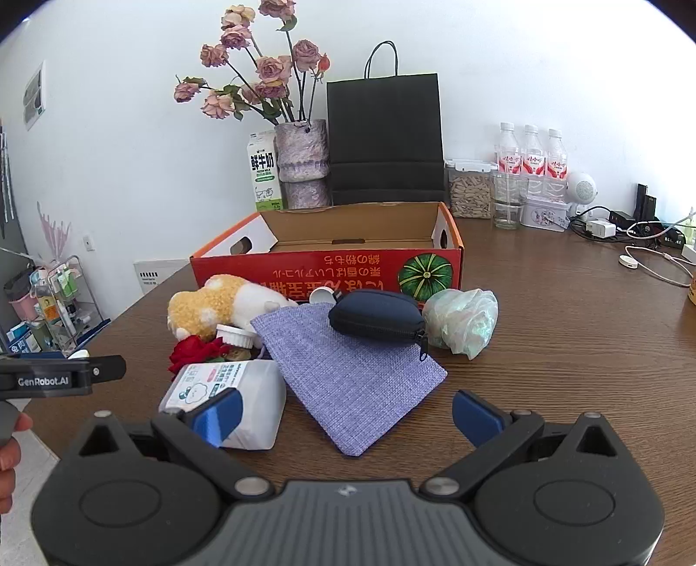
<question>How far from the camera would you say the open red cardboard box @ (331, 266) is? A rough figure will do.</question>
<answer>14 inches</answer>
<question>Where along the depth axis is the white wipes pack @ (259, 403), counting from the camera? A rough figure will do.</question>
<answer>8 inches</answer>
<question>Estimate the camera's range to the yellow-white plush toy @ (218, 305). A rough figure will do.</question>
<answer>12 inches</answer>
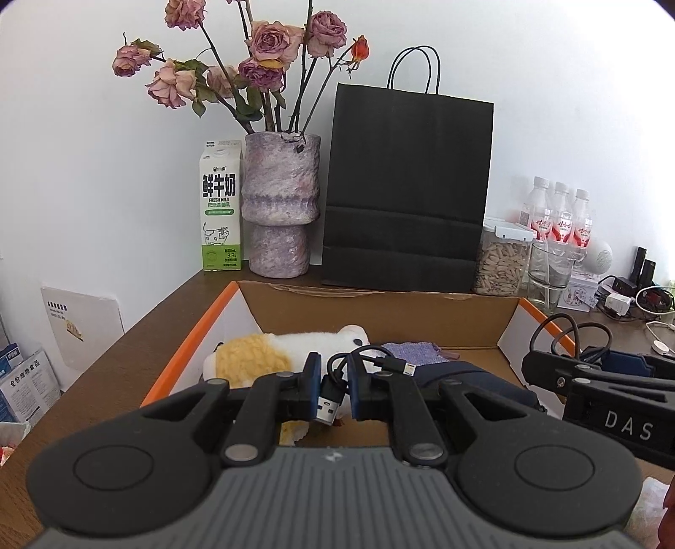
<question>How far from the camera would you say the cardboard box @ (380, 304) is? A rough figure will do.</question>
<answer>13 inches</answer>
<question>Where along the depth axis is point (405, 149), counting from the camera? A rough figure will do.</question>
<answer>18 inches</answer>
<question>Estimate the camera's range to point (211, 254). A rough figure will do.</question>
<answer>21 inches</answer>
